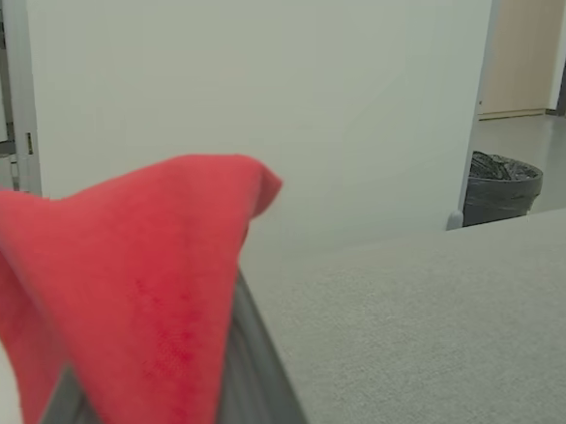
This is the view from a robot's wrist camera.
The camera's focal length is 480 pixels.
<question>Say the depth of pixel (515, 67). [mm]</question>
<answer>Around 3591mm.</answer>
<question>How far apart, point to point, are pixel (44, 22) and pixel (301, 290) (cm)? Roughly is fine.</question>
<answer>The distance is about 52cm.</answer>
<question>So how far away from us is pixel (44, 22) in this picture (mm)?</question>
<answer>Around 619mm.</answer>
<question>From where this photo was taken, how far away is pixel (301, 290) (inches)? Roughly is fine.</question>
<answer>Its depth is about 22in.</answer>
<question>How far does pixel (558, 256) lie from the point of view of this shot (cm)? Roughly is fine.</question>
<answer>Roughly 70cm.</answer>
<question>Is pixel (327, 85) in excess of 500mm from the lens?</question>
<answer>Yes</answer>
